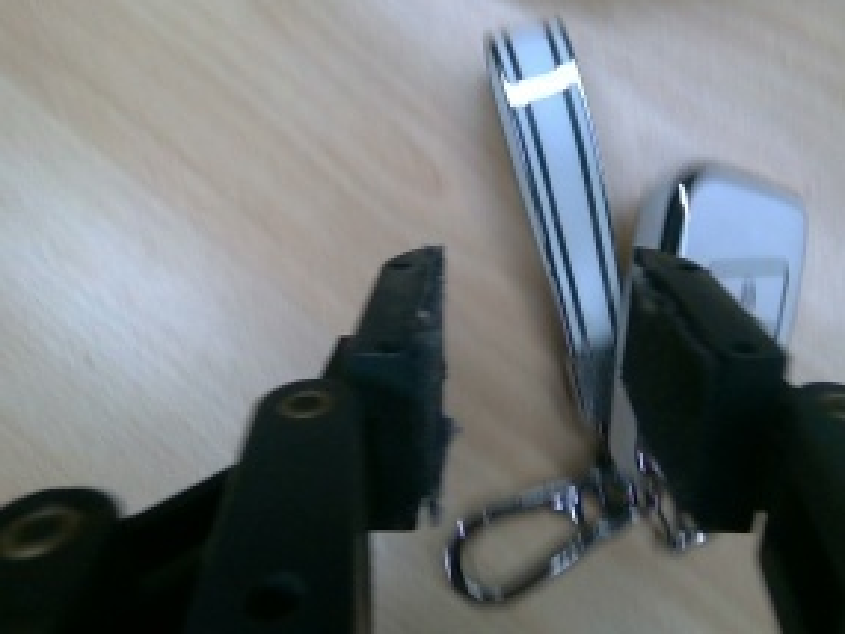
- Give me a length estimate for the silver carabiner near (x=558, y=496).
- 4.6 cm end to end.
- How wide is the silver carabiner near (x=558, y=496) where the fingers would close on it?
- Just about 1.9 cm.
- Tell me the distance from the viewpoint to the silver carabiner near (x=558, y=496).
- The silver carabiner near (x=558, y=496) sits about 14.7 cm away.
